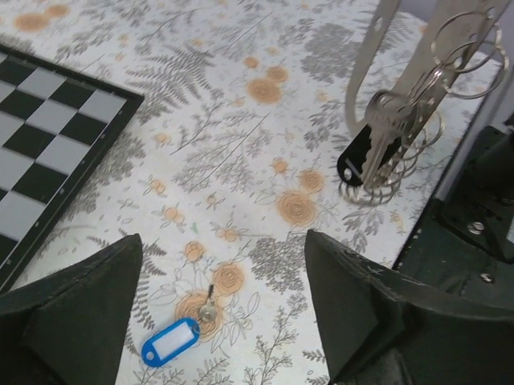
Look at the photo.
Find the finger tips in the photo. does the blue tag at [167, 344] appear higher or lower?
lower

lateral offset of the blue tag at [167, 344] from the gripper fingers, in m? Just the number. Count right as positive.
-0.04

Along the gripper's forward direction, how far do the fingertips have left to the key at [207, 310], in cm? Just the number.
3

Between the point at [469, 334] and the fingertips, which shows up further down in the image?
the point at [469, 334]

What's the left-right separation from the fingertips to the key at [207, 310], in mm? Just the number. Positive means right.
-14

